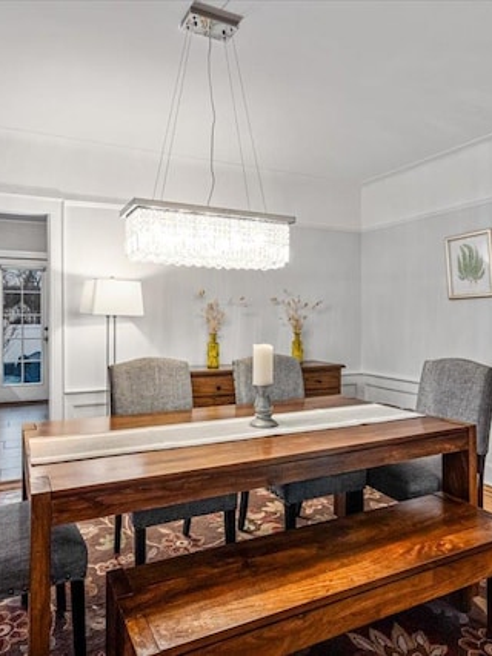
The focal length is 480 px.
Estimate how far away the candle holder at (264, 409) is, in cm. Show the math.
Opposite edges: (257, 385), (265, 429)
True span: about 19.7 cm
Span in pixels = sqrt((265 - 257)^2 + (429 - 385)^2) = 45 px
Depth = focal length * true span / span in pixels = 480 * 19.7 / 45 = 210.1 cm
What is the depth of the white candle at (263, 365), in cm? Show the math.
Opposite edges: (263, 343), (263, 386)
True span: about 18.4 cm
Span in pixels = 386 - 343 = 43 px
Depth = focal length * true span / span in pixels = 480 * 18.4 / 43 = 205.4 cm
